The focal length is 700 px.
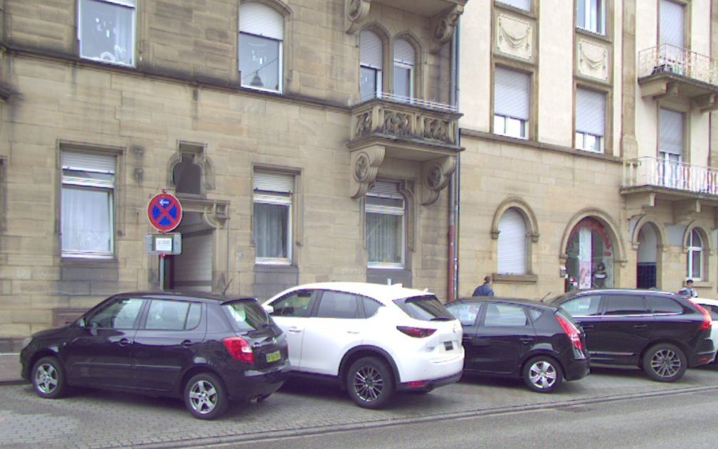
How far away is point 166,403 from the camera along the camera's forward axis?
348 inches

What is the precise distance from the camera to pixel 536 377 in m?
11.7

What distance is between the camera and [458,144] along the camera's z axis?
17801 mm

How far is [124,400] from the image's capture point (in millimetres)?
8797

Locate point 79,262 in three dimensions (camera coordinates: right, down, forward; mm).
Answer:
(-5442, 705, 13148)

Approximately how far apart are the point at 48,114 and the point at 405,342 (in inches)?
323

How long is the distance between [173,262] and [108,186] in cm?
335

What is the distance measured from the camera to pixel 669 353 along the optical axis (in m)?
13.7

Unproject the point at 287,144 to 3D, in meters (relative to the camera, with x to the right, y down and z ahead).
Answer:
(-1.66, -1.75, 16.15)

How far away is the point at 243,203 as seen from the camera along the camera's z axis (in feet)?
50.3

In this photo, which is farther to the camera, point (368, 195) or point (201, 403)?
point (368, 195)

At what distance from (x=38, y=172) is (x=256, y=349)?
21.9 feet

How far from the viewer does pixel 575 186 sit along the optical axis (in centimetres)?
2225

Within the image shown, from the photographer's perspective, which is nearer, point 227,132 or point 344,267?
point 227,132

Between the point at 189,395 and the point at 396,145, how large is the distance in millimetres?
9953

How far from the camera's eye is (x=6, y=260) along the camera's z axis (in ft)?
40.5

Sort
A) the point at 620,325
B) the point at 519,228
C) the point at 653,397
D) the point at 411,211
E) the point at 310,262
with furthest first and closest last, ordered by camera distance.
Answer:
the point at 519,228 > the point at 411,211 > the point at 310,262 > the point at 620,325 > the point at 653,397

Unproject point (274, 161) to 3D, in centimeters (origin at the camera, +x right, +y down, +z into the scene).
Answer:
(-194, -135, 1590)

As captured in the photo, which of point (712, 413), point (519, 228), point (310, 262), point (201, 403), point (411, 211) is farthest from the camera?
point (519, 228)

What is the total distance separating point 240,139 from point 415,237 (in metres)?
5.38

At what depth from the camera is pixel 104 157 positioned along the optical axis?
45.3ft

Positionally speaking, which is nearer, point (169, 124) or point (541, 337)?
point (541, 337)

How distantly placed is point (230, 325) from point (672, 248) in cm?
2074
